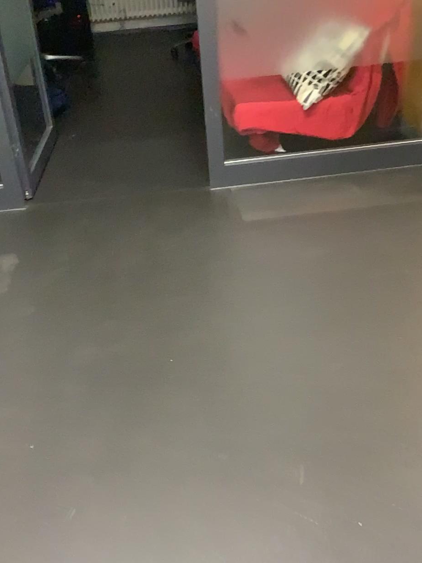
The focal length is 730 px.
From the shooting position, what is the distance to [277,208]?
3.31m

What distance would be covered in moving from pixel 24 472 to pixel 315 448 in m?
0.79

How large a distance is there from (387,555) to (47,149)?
316 centimetres

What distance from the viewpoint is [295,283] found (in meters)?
2.72

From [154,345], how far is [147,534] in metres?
0.80

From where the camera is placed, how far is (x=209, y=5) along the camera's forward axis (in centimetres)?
317

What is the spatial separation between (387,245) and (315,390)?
3.19ft

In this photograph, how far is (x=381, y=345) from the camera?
2344mm

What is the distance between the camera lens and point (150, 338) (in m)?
2.48

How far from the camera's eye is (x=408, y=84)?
361 centimetres

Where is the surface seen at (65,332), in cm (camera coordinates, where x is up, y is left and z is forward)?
(-18, 51, 255)

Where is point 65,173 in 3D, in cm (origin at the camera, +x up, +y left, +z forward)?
(56, 76, 383)

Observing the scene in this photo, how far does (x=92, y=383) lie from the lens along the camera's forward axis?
2.29 m

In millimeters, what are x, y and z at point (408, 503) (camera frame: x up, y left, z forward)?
(-545, -485, 1771)

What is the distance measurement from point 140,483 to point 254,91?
7.12ft

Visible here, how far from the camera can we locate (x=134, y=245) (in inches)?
121

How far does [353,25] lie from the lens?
332 cm
